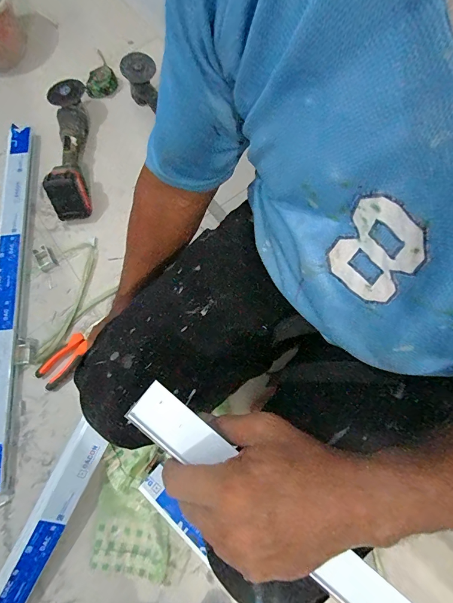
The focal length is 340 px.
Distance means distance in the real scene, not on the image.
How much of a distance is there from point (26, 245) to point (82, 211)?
0.167 metres

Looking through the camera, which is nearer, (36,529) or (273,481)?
(273,481)

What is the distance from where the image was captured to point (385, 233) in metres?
0.238

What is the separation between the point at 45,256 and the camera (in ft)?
2.665

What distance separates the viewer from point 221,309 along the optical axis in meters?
0.394

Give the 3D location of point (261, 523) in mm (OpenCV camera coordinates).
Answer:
(22, 141, 220)

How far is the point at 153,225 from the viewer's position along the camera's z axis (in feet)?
1.559

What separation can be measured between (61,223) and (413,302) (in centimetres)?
84.3

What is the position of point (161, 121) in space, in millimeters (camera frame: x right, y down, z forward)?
(-71, -193, 365)

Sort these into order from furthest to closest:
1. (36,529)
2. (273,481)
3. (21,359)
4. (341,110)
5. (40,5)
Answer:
(40,5)
(21,359)
(36,529)
(273,481)
(341,110)

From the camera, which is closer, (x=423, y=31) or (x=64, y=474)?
(x=423, y=31)

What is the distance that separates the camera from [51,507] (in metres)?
0.597

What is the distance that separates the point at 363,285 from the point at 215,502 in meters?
0.193

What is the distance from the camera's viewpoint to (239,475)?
23.2cm

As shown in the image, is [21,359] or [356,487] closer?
[356,487]

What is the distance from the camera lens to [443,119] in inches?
6.59

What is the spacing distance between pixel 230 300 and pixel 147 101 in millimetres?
787

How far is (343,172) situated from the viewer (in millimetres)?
229

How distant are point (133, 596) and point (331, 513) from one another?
0.618 metres

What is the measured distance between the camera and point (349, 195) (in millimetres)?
242

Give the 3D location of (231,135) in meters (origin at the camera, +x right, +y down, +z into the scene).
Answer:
(0.004, -0.159, 0.332)

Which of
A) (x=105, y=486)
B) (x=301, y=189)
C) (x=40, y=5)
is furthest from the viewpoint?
(x=40, y=5)

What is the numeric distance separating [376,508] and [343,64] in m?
0.264
